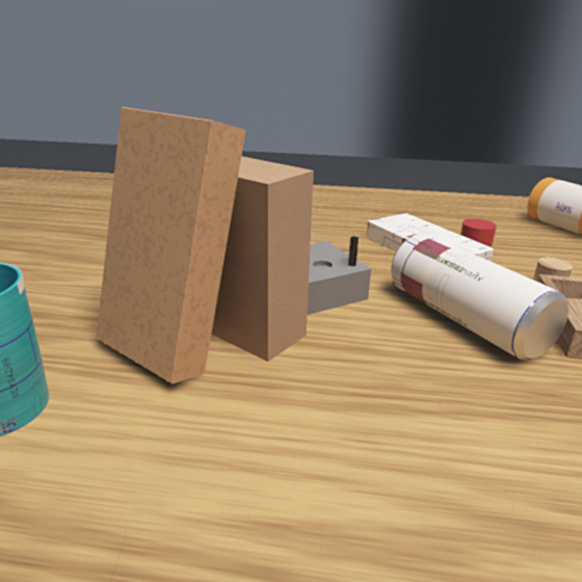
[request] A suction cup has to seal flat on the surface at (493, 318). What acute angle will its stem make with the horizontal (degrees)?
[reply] 7°
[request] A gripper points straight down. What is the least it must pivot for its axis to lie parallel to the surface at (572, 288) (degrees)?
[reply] 0°
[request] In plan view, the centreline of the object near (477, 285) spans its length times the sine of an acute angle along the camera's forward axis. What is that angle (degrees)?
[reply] 60°
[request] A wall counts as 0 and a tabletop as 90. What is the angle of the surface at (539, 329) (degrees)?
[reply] 0°
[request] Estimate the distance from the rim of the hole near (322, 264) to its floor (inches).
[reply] 0.2 in
